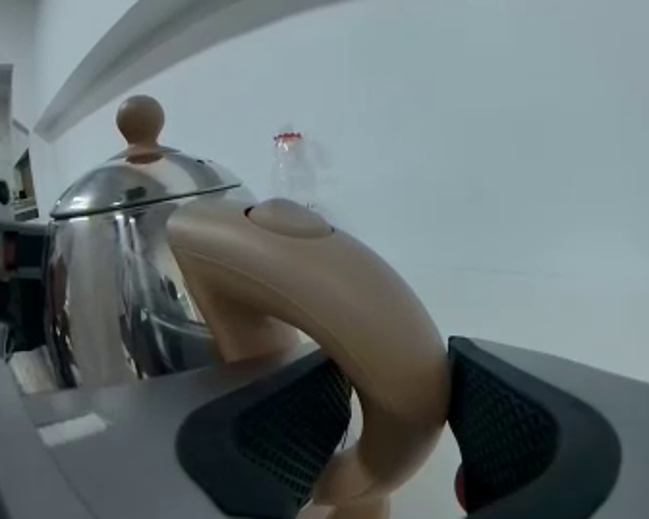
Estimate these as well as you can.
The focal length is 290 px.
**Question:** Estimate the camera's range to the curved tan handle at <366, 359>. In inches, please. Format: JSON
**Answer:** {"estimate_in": 3}

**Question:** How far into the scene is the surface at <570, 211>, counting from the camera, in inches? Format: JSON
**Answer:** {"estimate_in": 14}

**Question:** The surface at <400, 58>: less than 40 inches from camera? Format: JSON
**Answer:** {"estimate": true}

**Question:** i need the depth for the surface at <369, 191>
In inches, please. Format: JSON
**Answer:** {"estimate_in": 22}

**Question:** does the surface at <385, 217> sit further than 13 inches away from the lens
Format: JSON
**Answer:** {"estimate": true}

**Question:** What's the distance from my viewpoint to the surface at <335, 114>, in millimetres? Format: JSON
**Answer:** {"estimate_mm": 547}

